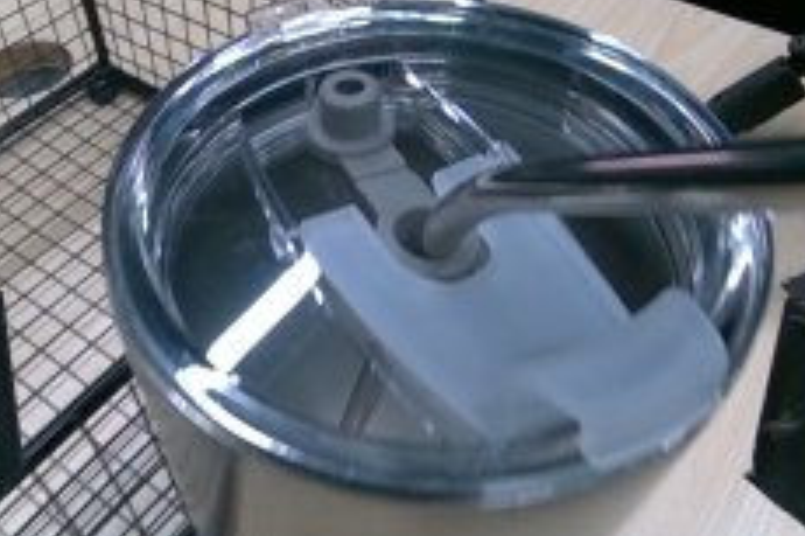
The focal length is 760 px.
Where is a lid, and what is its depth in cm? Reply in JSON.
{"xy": [446, 376], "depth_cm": 8.9}
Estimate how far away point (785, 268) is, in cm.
30.2
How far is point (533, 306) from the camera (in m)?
0.10
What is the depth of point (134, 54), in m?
0.40
